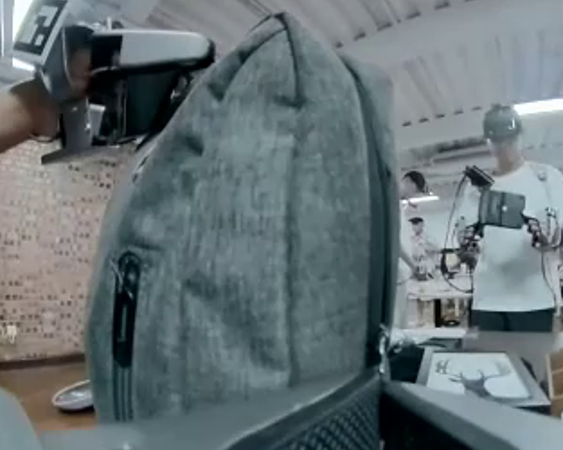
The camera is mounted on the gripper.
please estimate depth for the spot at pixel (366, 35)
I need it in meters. 2.17 metres.
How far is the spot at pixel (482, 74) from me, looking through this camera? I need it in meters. 2.23 metres.
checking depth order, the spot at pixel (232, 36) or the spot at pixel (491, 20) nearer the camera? The spot at pixel (491, 20).
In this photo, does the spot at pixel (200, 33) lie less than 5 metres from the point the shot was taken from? Yes.
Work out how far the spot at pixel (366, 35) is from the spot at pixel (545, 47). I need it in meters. 1.80 metres.
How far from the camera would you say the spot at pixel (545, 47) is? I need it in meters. 1.54 metres.
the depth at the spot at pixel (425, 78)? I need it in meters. 2.57 metres.
